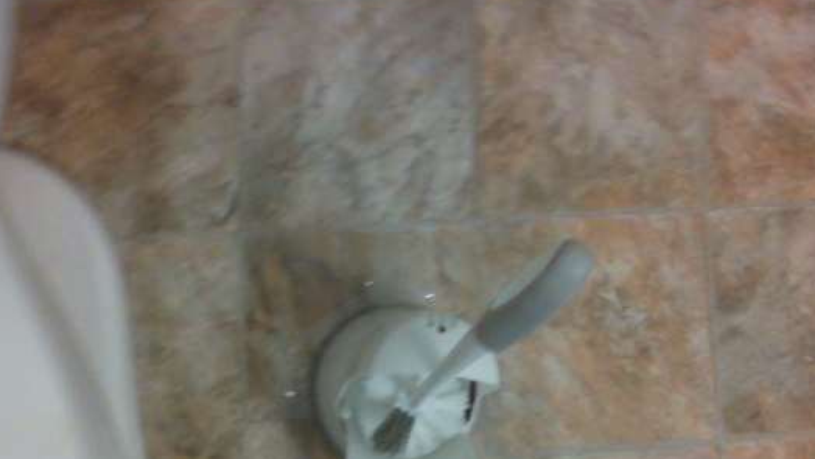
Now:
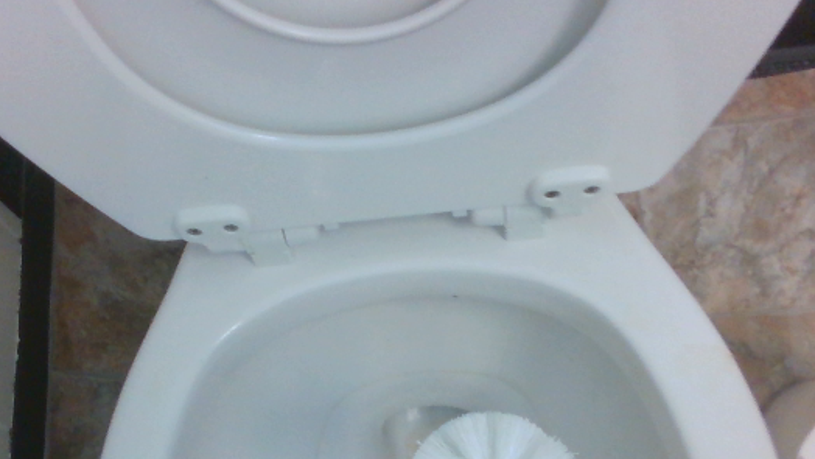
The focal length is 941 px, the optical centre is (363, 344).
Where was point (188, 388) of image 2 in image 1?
out of view
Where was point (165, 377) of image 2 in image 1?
out of view
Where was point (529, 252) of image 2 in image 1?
out of view
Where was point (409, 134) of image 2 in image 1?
out of view
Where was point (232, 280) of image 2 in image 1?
out of view
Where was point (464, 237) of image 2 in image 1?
out of view
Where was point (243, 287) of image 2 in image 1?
out of view
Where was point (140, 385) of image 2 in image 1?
out of view
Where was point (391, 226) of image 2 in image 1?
out of view
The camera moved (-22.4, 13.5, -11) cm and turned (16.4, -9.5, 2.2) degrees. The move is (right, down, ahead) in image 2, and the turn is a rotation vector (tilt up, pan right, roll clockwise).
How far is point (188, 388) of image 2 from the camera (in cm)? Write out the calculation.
Same point in image 1: out of view, so can't triangulate
Estimated depth ≈ 50.7 cm
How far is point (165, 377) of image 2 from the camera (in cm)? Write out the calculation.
Same point in image 1: out of view, so can't triangulate
Estimated depth ≈ 51.0 cm
